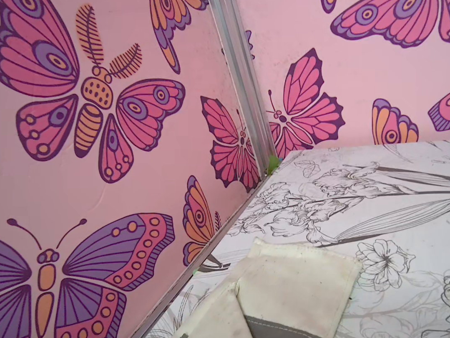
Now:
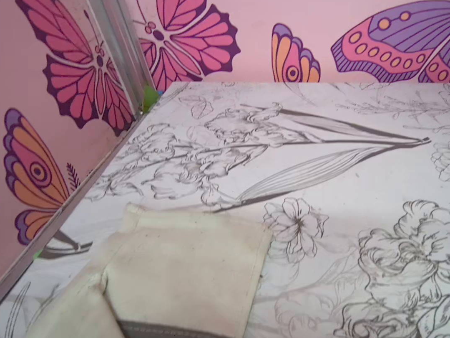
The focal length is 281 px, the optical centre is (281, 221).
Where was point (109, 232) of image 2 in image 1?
[241, 257]
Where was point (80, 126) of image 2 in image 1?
[225, 186]
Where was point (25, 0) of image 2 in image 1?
[206, 109]
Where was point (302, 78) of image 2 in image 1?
[401, 140]
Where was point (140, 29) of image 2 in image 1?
[270, 116]
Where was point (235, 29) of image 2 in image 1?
[341, 108]
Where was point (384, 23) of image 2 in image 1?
out of view
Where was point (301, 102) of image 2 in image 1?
[398, 160]
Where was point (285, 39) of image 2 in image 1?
[384, 110]
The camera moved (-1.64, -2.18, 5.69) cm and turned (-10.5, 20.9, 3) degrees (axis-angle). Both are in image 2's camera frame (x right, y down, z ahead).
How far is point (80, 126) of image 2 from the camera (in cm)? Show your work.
Same point in image 1: (225, 186)
Lens distortion: small, but non-square pixels can throw off triangulation
Estimated depth ≈ 35.7 cm
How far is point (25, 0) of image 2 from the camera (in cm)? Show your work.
Same point in image 1: (206, 109)
Lens distortion: small, but non-square pixels can throw off triangulation
Estimated depth ≈ 28.2 cm
